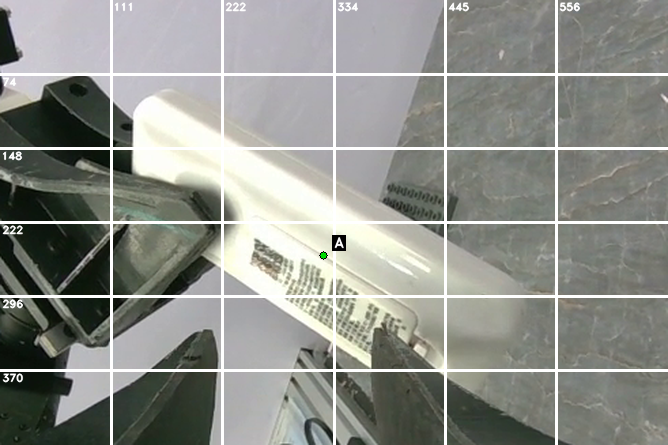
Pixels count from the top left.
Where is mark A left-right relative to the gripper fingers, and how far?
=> Right 0.9 centimetres
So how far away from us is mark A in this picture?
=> 16.5 centimetres
